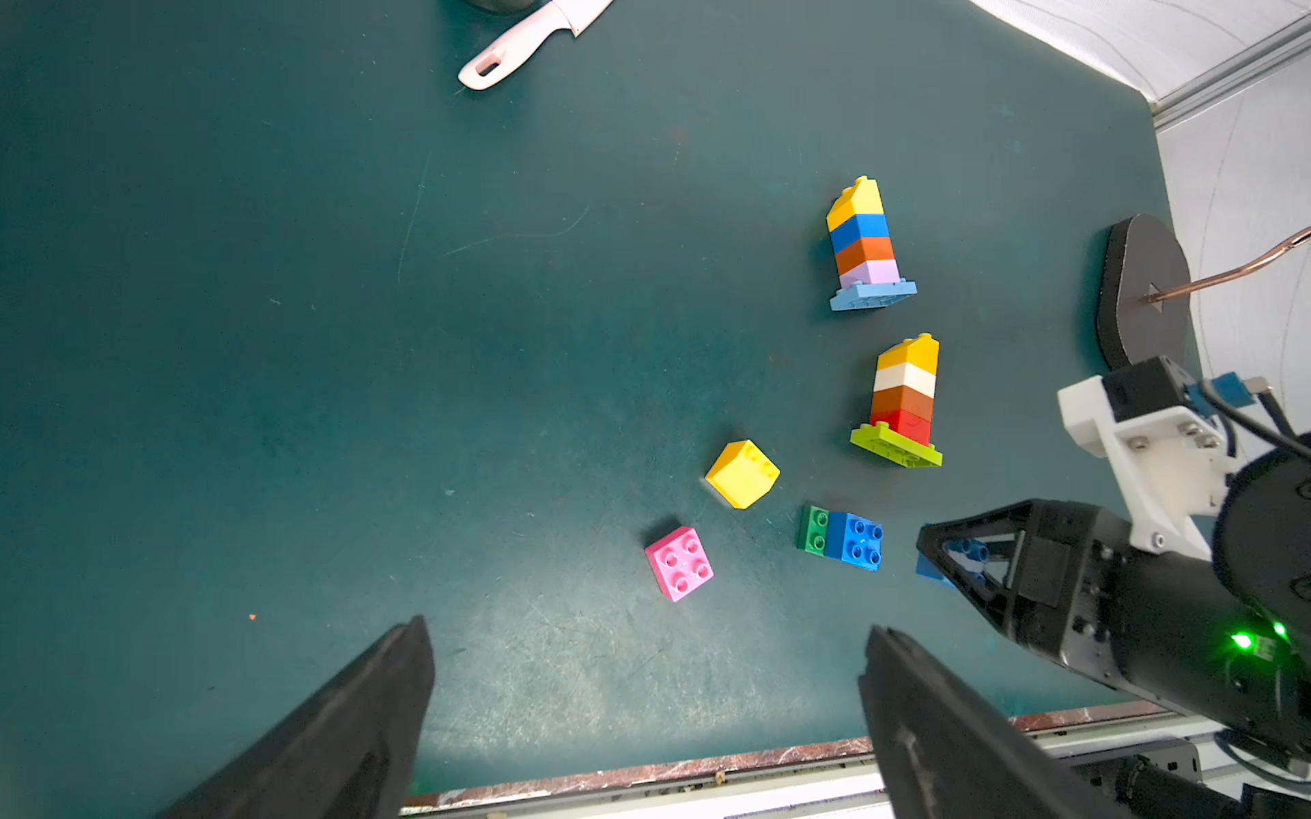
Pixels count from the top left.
[request] need width of the pink square lego brick at (676,555)
[reply] About 33mm, judging by the image.
[request] How much distance separates the camera from the pink square lego brick at (676,555)?
[reply] I'd say 283mm.
[request] what is distance of the yellow brick at (744,476) to the camera
[reply] 303mm from the camera.
